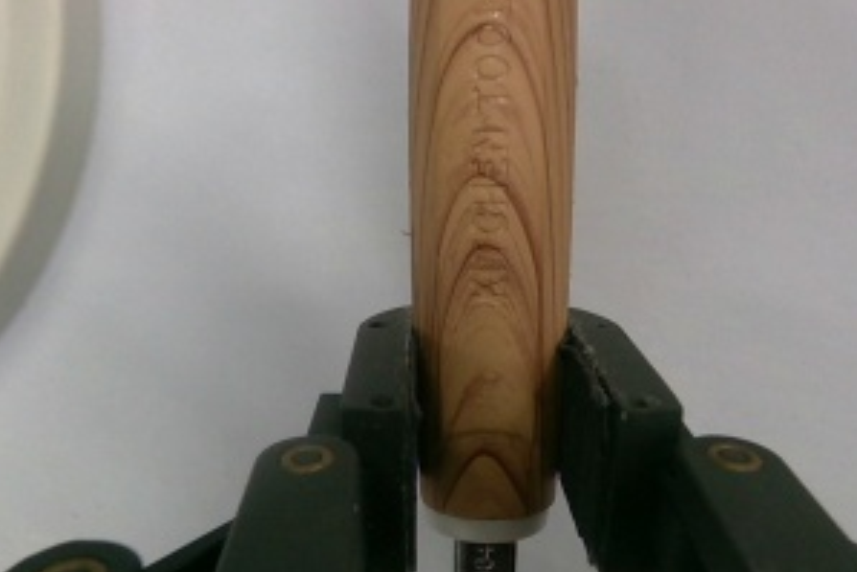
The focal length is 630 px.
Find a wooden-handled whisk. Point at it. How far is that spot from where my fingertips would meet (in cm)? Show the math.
Where the fingertips would meet: pixel (496, 378), depth ≈ 11.2 cm
Wooden-handled whisk: pixel (493, 257), depth ≈ 8.5 cm
Forward = object depth - fingertip depth = 8.5 - 11.2 = -2.7 cm
Right of the fingertips ≈ -0.3 cm
Down from the fingertips ≈ -1.8 cm
Distance = √(forward² + right² + down²) = √((-2.7)² + (-0.3)² + (-1.8)²) = 3.3 cm
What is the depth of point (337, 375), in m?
0.137
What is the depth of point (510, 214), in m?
0.084
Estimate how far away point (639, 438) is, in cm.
7.4
